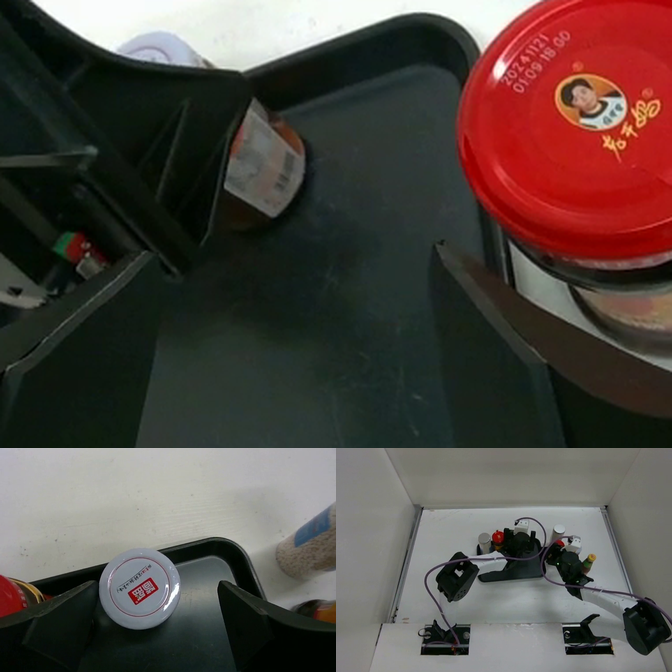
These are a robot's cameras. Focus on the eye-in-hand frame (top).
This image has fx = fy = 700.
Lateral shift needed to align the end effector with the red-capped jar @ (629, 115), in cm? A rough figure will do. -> 7 centimetres to the right
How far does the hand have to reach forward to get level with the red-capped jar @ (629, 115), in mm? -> Approx. 18 millimetres
